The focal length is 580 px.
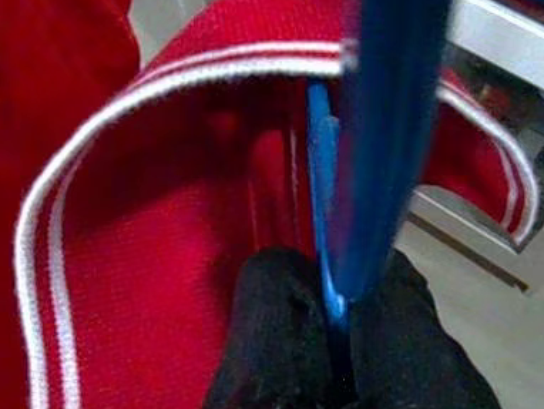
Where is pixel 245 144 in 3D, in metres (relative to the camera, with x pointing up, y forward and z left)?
(0.014, 0.135, 0.006)

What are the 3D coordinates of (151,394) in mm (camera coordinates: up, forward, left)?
(-34, 104, 22)

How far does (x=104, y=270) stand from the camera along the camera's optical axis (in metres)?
0.111

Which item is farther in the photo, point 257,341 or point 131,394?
point 131,394

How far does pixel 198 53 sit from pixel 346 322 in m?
0.052

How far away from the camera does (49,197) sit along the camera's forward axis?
0.097 metres

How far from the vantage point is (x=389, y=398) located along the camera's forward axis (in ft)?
0.196

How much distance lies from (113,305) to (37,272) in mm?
16

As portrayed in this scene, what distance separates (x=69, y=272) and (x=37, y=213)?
14 mm

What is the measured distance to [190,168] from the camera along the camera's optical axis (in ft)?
0.427

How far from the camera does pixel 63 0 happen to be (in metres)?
0.285

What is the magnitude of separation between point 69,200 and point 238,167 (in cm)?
4.2

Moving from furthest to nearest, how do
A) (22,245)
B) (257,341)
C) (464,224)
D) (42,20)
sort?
(464,224), (42,20), (22,245), (257,341)

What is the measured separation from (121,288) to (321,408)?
0.062 meters

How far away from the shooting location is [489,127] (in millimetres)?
97

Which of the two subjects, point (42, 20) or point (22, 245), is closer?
point (22, 245)

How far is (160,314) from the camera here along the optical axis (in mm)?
114

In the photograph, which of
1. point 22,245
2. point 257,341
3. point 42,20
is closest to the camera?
point 257,341

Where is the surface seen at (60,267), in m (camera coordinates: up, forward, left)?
(-0.011, 0.104, 0.038)

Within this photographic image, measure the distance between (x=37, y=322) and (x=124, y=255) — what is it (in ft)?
0.074

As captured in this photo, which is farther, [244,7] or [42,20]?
[42,20]

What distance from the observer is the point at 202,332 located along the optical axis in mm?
115

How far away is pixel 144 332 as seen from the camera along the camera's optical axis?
11.0cm
